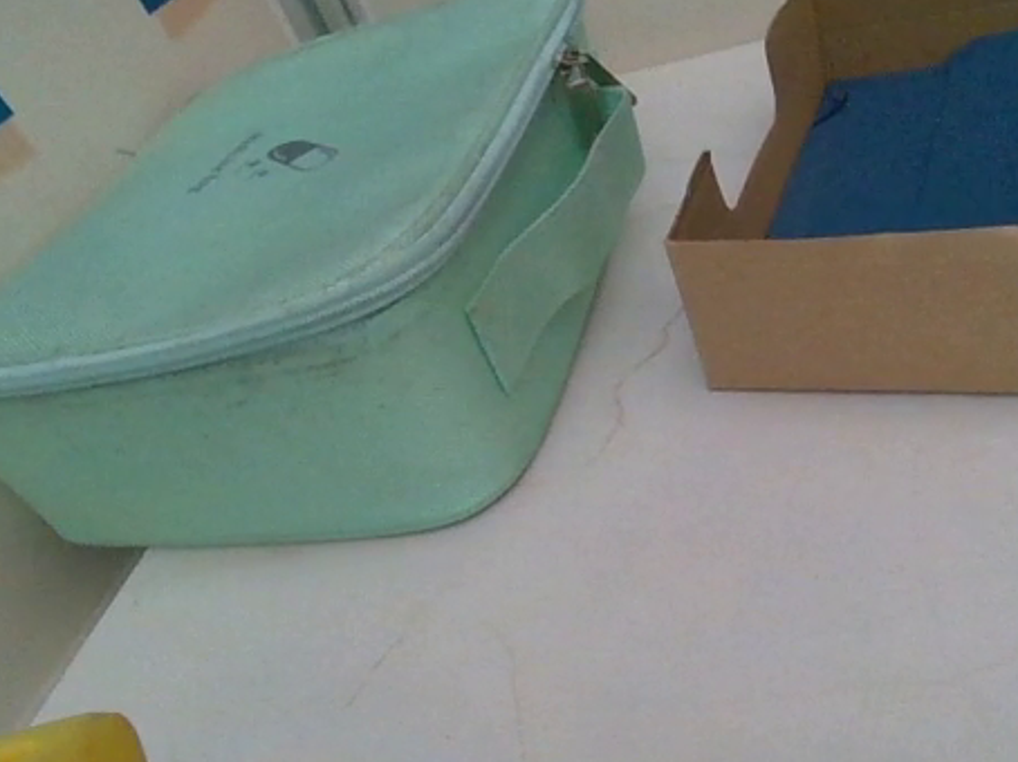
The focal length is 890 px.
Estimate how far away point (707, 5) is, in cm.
52.0
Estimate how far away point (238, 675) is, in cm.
27.0
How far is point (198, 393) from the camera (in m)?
0.260
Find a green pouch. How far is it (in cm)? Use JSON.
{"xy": [306, 330], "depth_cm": 23.8}
